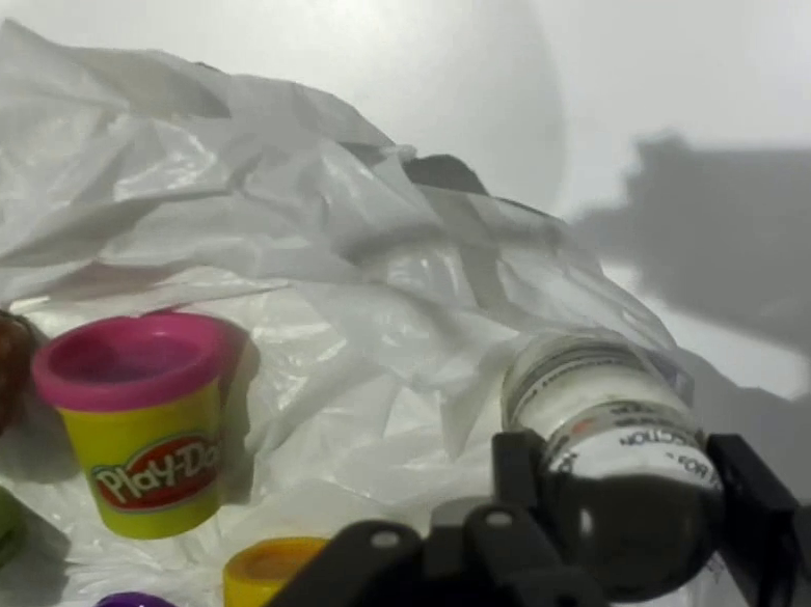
> Is there a pink-lidded tub in view? (Y/N)
Y.
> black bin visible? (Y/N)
N.
> Point to a bottle, then give the depth in metres.
[629, 446], 0.152 meters
